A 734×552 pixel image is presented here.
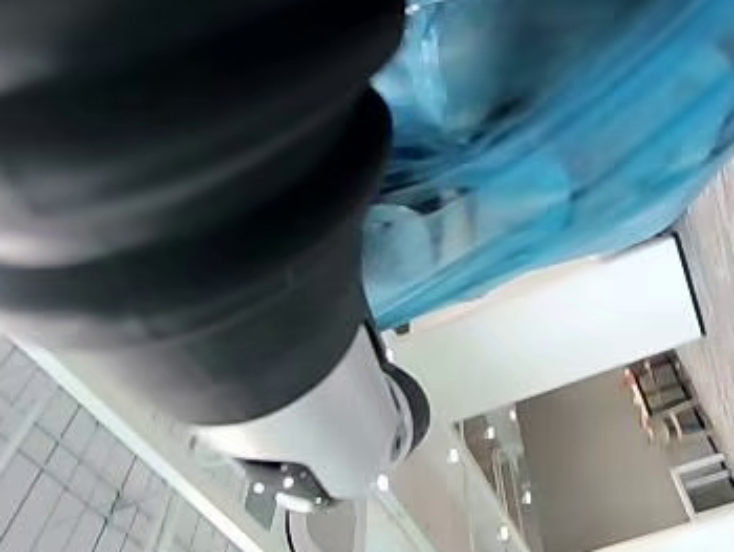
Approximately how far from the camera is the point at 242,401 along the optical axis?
71mm

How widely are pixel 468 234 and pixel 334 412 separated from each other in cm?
3.5

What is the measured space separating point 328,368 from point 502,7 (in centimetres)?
4.7

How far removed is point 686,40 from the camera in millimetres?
74

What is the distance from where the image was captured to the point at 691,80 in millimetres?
80

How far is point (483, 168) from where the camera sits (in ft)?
0.30

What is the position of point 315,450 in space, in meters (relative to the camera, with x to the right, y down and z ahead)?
(-0.006, 0.023, 0.087)

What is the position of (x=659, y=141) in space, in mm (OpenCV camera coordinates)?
(44, -20, 89)

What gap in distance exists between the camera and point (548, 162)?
0.297 feet

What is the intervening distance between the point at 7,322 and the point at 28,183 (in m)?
0.02

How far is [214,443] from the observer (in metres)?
0.08

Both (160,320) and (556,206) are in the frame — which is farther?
(556,206)

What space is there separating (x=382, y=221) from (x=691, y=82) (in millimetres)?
50

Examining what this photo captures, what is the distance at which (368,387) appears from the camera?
3.36 inches

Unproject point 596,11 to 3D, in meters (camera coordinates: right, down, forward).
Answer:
(0.027, -0.032, 0.071)

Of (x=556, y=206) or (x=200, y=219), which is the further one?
(x=556, y=206)

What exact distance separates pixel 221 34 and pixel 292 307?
0.03 metres

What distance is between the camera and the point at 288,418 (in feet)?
0.26

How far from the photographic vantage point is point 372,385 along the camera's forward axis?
8.7 cm

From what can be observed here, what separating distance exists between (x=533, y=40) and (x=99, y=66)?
54mm
